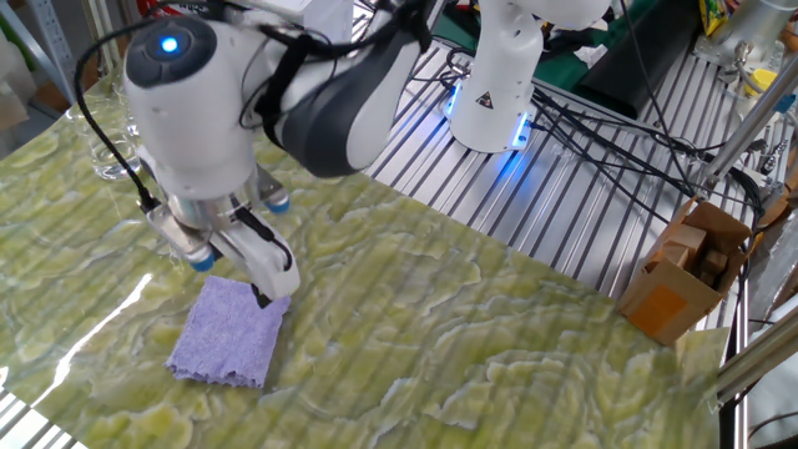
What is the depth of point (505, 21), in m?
0.94
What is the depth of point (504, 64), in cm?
97.4
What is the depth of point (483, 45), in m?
0.99
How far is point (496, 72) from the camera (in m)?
0.99
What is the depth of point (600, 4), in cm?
83.5
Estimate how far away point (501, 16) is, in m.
0.93
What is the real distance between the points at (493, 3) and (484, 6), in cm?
2.0
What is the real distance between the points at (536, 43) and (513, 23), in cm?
5.4
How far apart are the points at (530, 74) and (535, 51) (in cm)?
4.9
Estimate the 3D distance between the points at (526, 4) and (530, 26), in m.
0.08
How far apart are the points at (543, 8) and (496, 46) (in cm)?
11.4
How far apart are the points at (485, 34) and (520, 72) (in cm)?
9.1
